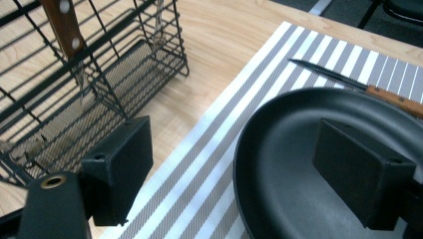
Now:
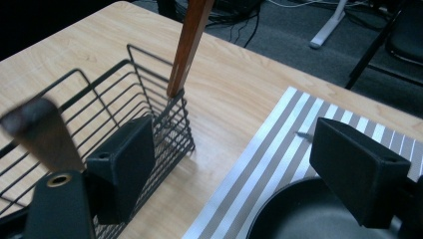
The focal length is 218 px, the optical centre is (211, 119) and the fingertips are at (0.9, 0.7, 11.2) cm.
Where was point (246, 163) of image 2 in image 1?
[240, 85]
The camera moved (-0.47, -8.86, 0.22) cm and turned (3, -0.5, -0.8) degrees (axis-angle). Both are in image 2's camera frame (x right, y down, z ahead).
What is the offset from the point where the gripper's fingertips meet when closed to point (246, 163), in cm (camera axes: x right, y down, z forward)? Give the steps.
Match in image 1: (240, 85)
Lens distortion: small
Without the rotation = (240, 85) rotated by (-3, 0.5, 0.8) degrees = (242, 97)
Parallax in y = 97 - 163 = -66 px
Pixels from centre = 97 - 119 = -22 px
Depth = (focal length * move down - pixels from centre * move ahead) / parallax = (218 * (-8.86) - (-22) * 0.22) / (-66) = (-1931.48 - (-4.84)) / (-66) = -1926.64 / (-66) = 29.2 cm
Right of the camera ≈ 4.8 cm
Down from the camera ≈ 6.0 cm
Offset = (right, down, depth) - fingertips = (4.8, 6.0, 29.2) - (0.9, 0.7, 11.2) = (3.9, 5.3, 18.0) cm
Between the fingers? no
